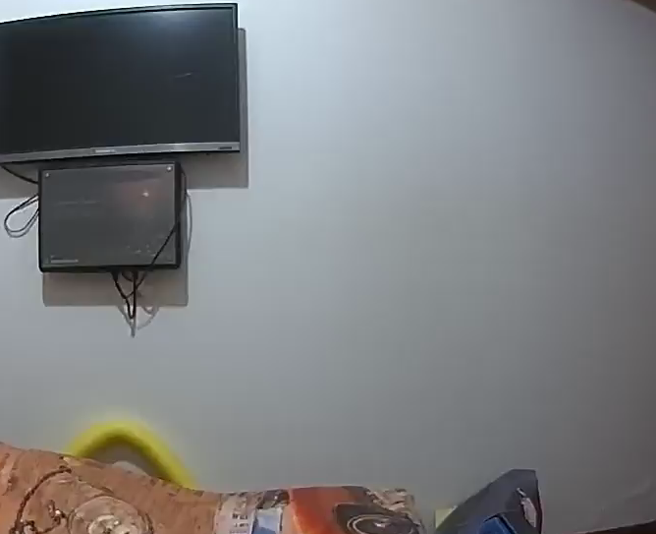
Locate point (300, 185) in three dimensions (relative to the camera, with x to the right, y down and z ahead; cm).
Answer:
(-7.4, -22.7, 169.0)

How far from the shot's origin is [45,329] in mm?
1572

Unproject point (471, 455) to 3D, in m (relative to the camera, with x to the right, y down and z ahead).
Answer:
(0.456, 0.558, 1.768)

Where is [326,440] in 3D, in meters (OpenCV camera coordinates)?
(0.003, 0.491, 1.694)

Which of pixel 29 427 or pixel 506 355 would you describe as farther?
pixel 506 355

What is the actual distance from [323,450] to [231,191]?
0.778m

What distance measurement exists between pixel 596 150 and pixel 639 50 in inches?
18.78

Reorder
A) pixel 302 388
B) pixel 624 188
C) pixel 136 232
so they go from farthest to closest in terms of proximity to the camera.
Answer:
pixel 624 188, pixel 302 388, pixel 136 232

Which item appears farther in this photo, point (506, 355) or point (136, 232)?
point (506, 355)

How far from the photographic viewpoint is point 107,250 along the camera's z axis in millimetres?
1530

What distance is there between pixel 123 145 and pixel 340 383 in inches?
35.02

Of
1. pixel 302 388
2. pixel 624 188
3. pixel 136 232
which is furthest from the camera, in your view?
pixel 624 188

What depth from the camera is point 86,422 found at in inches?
62.36

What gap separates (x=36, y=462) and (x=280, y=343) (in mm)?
885

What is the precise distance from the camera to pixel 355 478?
1.707m

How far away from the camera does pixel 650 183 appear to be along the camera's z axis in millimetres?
1886

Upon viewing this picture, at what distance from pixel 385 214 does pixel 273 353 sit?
50.3 centimetres

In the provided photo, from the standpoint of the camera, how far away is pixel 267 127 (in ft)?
5.510

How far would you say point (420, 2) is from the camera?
1.763 meters

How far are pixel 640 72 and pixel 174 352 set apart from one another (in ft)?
6.053

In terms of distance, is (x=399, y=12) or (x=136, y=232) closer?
(x=136, y=232)

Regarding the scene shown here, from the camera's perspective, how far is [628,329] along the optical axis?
1.863 m

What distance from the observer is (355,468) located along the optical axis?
5.603ft
